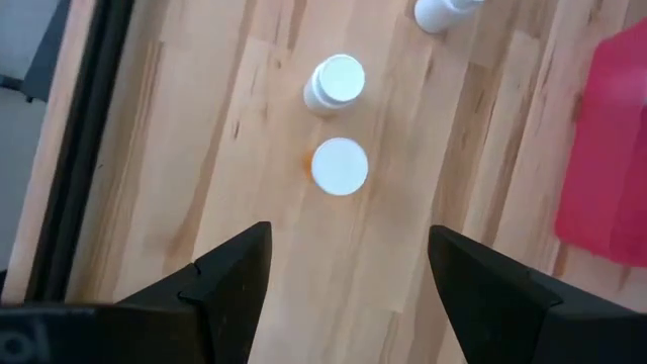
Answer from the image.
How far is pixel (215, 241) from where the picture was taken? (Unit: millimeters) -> Around 303 millimeters.
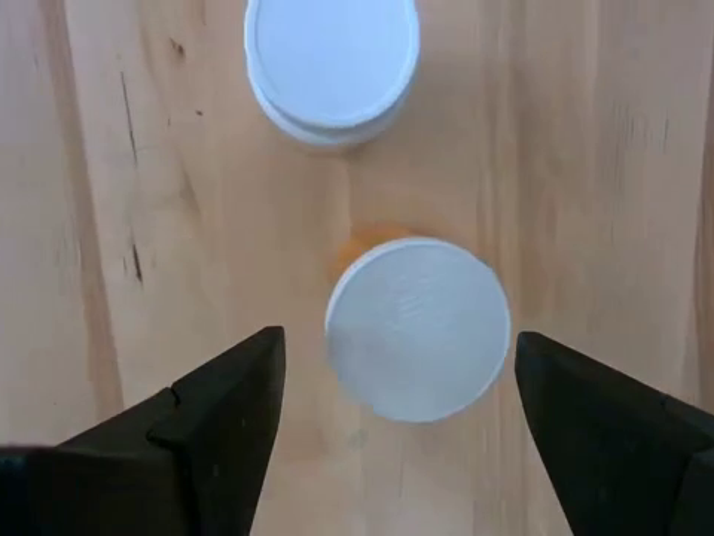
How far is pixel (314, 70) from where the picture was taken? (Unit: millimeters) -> Around 96 millimeters.
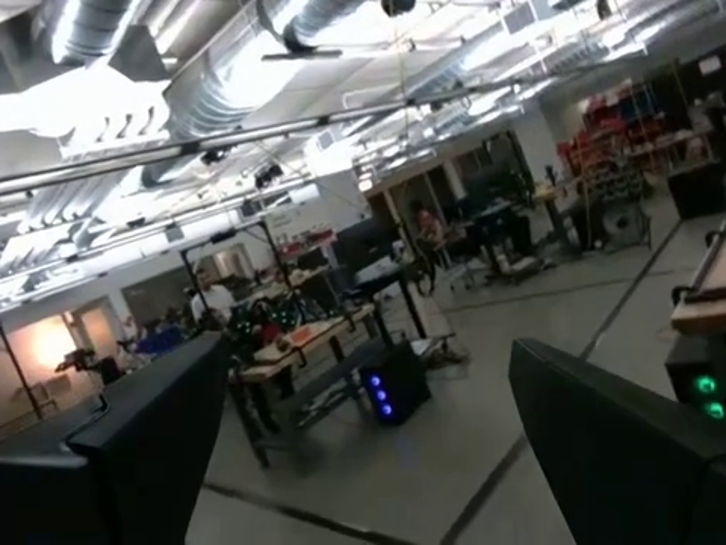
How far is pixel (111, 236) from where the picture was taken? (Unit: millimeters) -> Around 5333 millimeters.
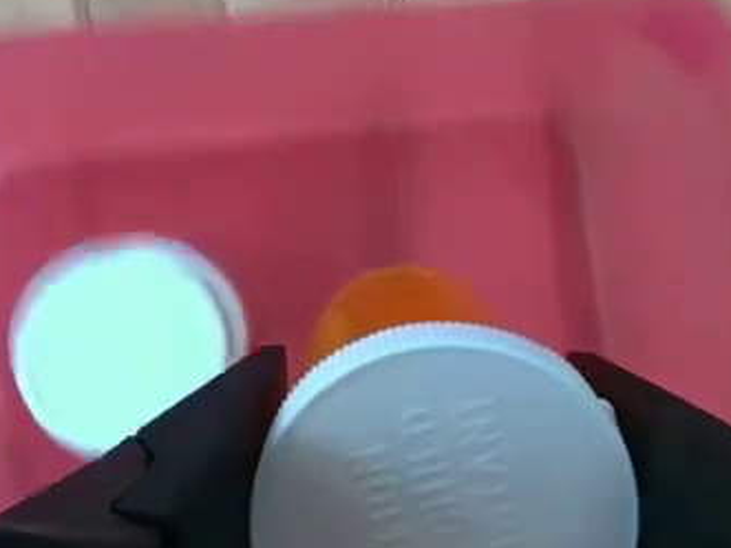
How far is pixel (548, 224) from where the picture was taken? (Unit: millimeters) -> Around 208 millimeters.
